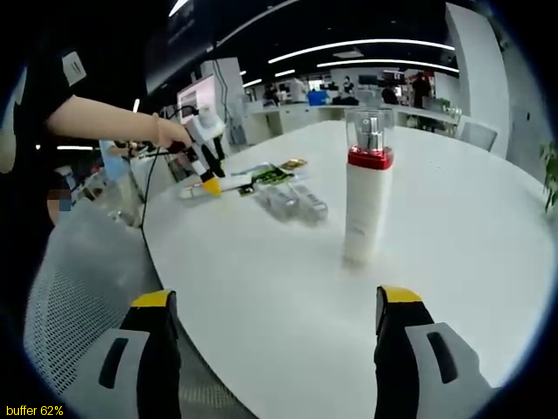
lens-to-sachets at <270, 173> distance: 18.2 in
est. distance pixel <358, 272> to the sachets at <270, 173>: 13.3 in
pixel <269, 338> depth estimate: 5.8 in
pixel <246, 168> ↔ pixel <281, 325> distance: 18.5 in
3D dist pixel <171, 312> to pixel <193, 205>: 14.6 in
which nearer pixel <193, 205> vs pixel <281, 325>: pixel <281, 325>
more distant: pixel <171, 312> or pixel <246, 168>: pixel <246, 168>
